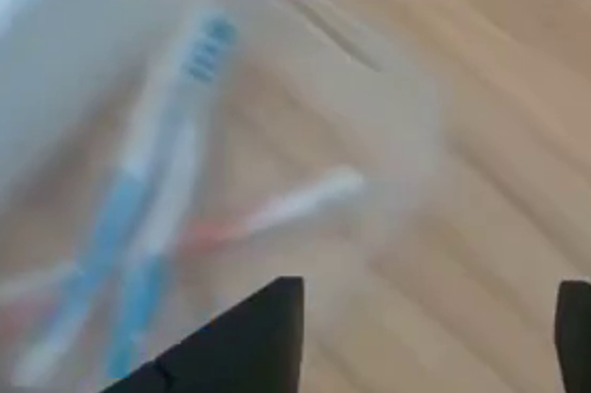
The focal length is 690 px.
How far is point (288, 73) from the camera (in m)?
0.305
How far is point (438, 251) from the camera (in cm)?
29.1
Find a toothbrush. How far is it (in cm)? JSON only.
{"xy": [188, 66], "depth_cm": 31.2}
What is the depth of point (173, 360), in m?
0.075
